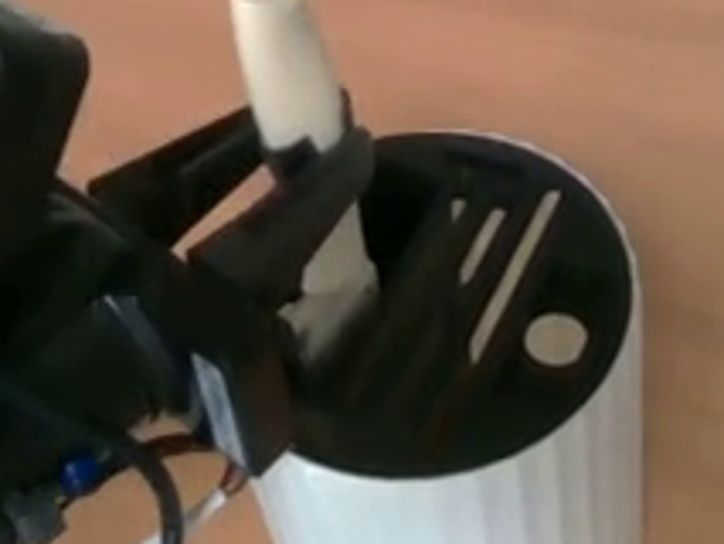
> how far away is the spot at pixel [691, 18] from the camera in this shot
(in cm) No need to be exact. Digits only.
75
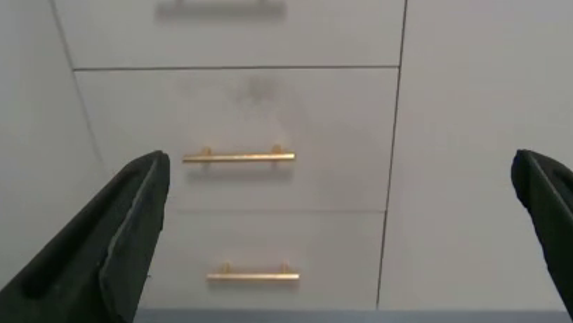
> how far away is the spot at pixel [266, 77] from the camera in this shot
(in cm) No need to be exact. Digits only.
59
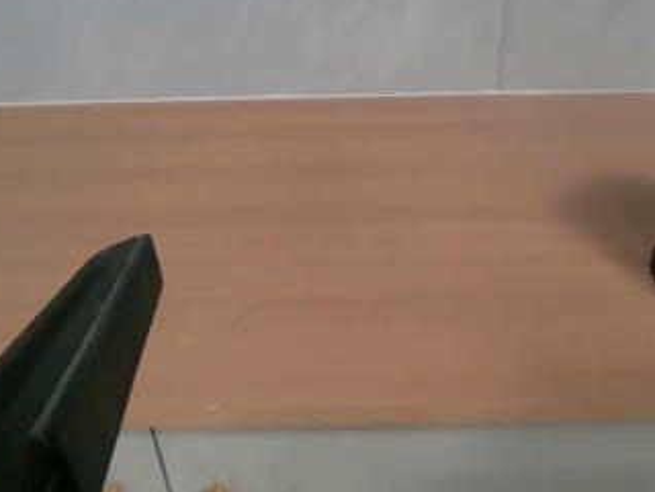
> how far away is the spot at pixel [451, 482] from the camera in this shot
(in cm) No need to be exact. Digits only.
47
